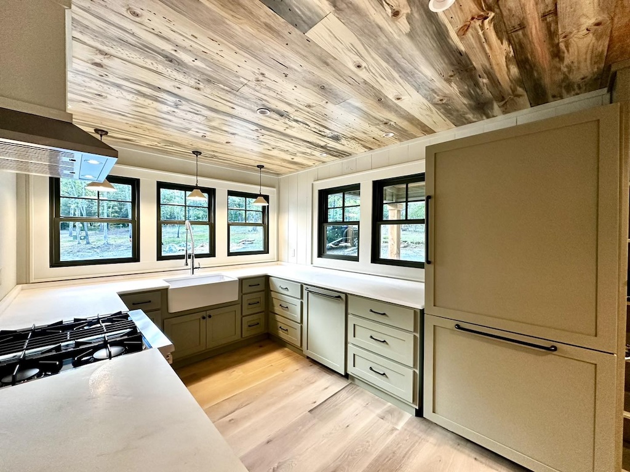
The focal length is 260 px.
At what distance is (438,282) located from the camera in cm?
190

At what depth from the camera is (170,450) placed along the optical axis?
64cm

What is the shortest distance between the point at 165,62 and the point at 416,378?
2686 millimetres

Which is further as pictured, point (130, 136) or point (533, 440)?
point (130, 136)

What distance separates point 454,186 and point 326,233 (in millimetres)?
2111

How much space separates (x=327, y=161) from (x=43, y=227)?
3115 mm

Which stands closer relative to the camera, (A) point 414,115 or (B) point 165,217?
(A) point 414,115

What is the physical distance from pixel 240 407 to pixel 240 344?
115cm

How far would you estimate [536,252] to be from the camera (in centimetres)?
152

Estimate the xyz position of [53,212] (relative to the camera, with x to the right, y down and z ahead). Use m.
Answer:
(-2.61, -0.23, 2.62)

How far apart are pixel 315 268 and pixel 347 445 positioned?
2.21 metres

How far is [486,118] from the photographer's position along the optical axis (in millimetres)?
2205

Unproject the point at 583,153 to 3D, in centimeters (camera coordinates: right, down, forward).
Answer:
(141, -44, 138)

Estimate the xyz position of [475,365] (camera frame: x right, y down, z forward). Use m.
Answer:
(1.06, 0.85, 1.73)

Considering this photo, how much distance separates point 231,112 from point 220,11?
97 cm

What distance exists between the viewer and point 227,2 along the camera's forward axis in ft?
3.52

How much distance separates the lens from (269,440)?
183 cm

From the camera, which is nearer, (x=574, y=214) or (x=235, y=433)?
(x=574, y=214)

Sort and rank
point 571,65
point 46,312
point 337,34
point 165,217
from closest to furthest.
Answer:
point 337,34, point 571,65, point 46,312, point 165,217

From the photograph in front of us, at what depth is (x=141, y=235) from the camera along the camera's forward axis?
311 cm

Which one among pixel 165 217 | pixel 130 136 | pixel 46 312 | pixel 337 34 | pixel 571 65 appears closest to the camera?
pixel 337 34

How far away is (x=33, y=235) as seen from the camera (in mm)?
2482

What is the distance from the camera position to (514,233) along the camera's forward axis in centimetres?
159
